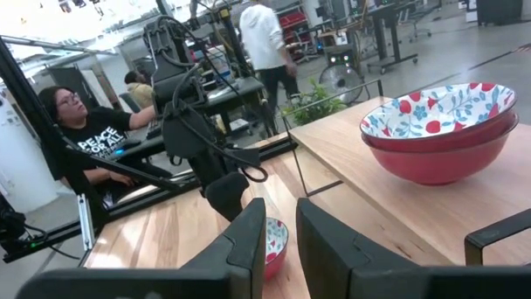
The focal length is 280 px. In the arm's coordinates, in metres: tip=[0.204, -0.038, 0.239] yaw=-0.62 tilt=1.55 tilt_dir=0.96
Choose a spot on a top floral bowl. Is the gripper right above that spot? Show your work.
Top floral bowl: pixel (437, 114)
Going straight down, the gripper lands: below the image
Error right in the image ~ 0.176 m
Error up in the image ~ 0.201 m
Image right, in the arm's axes = (cos(yaw), sin(yaw)) = (cos(-0.62), sin(-0.62)) = (0.814, -0.581)
Image up, in the arm's axes = (-sin(yaw), cos(yaw)) = (0.581, 0.814)
Move = error right * image right + error up * image up = 0.176 * (0.814, -0.581) + 0.201 * (0.581, 0.814) = (0.260, 0.061) m
Target = tip + move = (0.204, -0.038) + (0.260, 0.061) = (0.464, 0.023) m
Length of the move = sqrt(0.260**2 + 0.061**2) = 0.267 m
Lined up (within 0.02 m)? 0.267 >= 0.02, so no
